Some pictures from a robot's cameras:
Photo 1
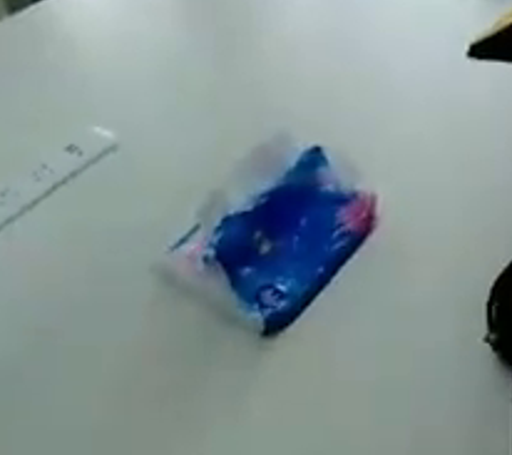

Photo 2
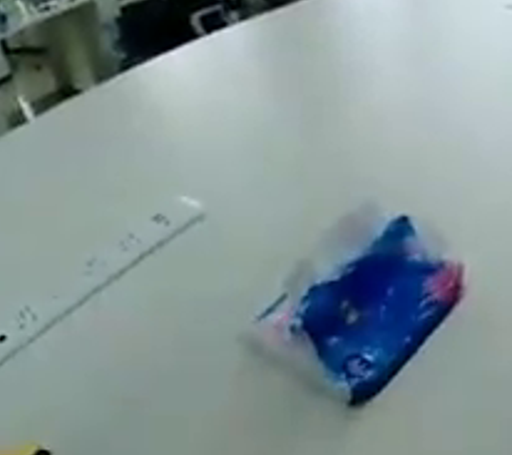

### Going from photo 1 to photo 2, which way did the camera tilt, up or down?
up

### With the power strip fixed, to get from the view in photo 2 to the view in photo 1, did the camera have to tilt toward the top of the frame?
no

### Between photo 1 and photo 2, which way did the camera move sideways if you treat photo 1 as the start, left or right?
left

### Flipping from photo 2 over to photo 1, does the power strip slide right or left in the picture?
left

